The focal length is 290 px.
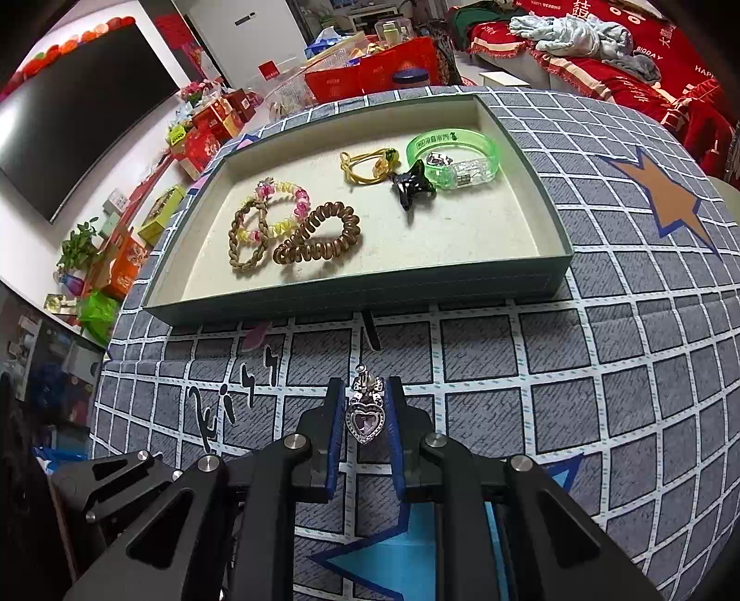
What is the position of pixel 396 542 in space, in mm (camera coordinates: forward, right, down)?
(102, 16, 106)

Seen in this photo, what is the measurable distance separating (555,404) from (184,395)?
0.762 feet

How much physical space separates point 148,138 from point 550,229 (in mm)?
2829

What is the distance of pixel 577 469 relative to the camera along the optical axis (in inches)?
3.60

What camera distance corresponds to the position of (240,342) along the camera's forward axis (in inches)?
7.04

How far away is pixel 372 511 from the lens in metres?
0.11

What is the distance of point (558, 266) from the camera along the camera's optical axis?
0.11m

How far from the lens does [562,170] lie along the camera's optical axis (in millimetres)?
171

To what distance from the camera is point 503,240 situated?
0.16 metres

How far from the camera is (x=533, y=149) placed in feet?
0.63

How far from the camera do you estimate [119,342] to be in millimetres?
234

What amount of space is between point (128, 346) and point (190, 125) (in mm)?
2562

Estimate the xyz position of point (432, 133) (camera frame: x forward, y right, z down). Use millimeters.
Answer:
(207, 61, -160)

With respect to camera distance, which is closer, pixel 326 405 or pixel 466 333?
pixel 326 405

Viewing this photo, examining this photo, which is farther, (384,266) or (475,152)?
(475,152)

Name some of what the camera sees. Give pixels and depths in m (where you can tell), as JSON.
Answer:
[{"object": "green tray", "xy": [361, 289], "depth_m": 0.141}, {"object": "heart pendant", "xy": [366, 419], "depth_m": 0.123}, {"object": "green bangle", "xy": [456, 155]}, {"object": "brown coil hair tie", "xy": [319, 238]}, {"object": "braided band", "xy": [248, 241]}, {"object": "yellow cord", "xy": [366, 169]}]

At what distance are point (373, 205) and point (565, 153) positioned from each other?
0.19 metres

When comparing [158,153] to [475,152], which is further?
[158,153]
